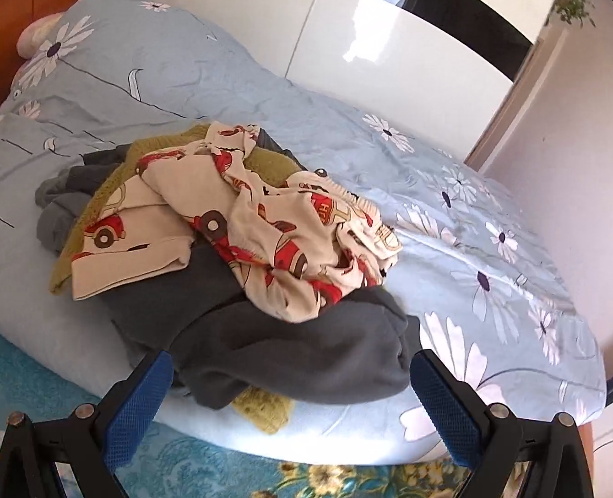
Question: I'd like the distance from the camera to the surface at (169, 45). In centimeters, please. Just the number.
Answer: 56.1

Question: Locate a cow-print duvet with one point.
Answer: no cow-print duvet in view

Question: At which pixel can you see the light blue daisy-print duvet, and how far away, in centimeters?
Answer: (452, 212), 66.6 cm

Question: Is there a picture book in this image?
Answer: nope

